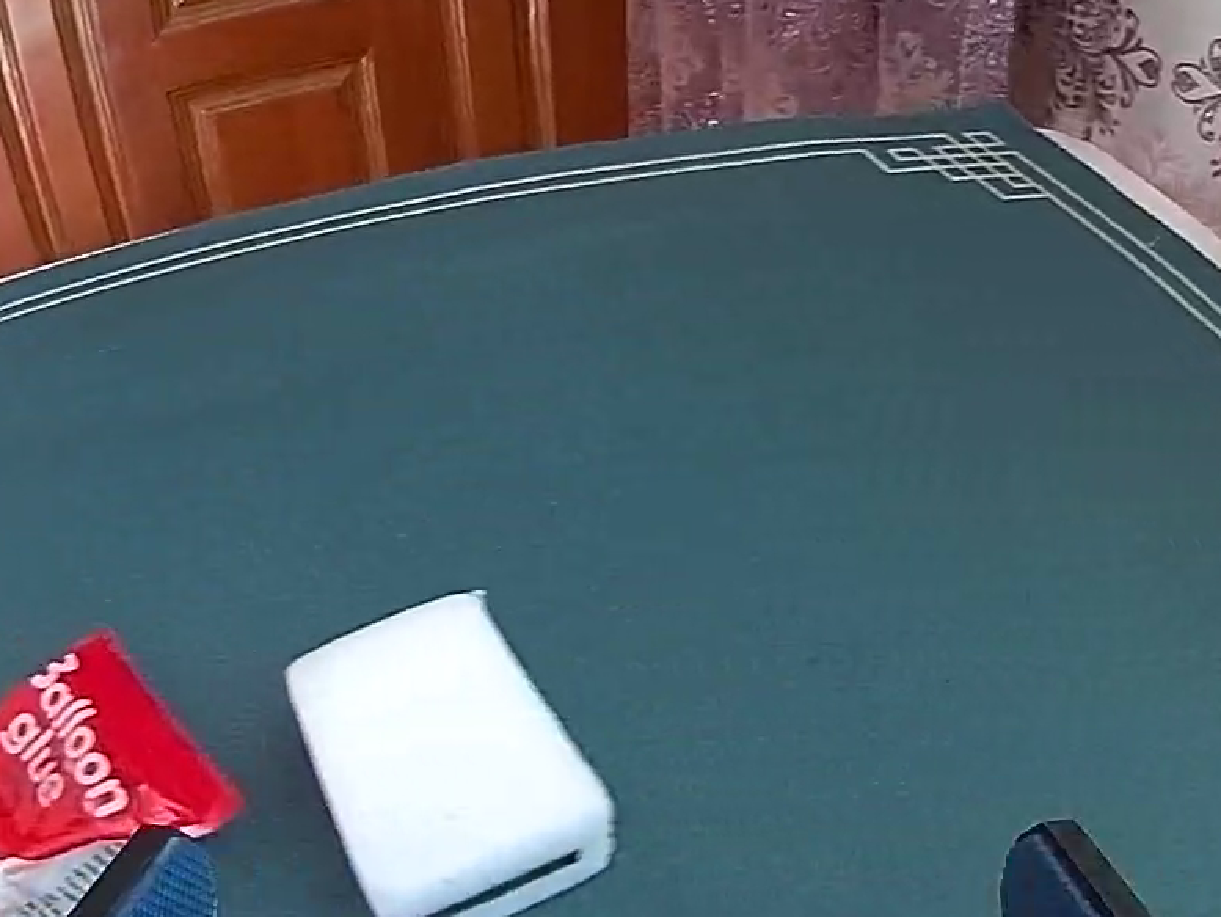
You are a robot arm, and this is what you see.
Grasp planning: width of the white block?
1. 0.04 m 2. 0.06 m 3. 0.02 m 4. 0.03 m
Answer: 1. 0.04 m
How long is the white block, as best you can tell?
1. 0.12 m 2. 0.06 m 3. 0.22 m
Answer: 2. 0.06 m
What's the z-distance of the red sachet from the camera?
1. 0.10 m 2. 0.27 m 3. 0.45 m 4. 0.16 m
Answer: 4. 0.16 m
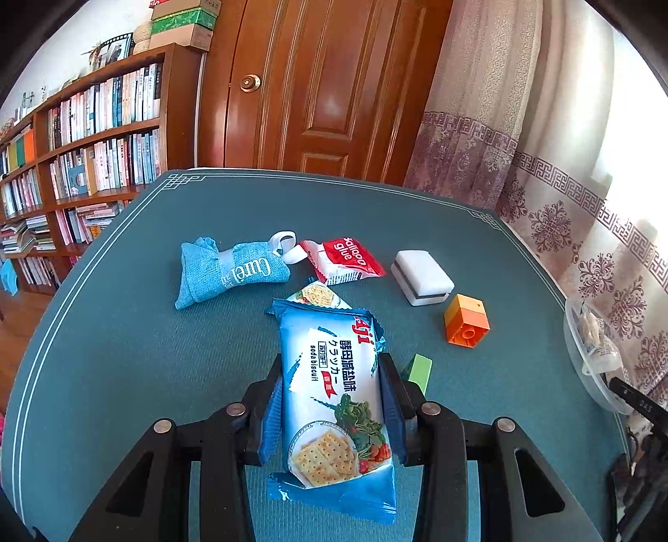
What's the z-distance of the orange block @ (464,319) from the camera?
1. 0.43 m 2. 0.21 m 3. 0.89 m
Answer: 2. 0.21 m
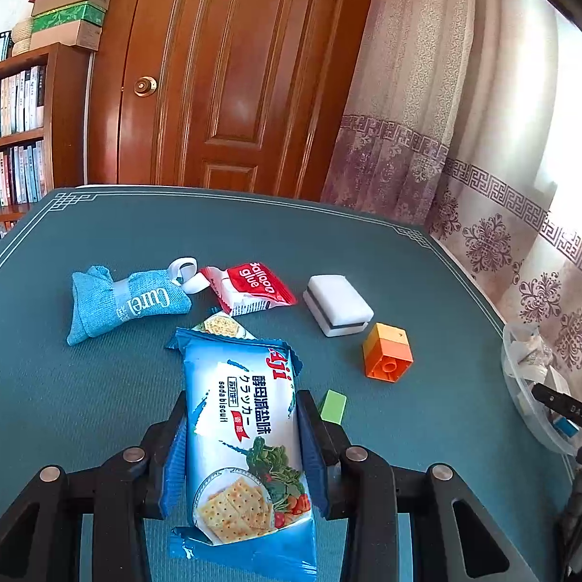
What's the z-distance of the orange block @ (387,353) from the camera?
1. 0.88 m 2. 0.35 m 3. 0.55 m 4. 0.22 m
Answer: 4. 0.22 m
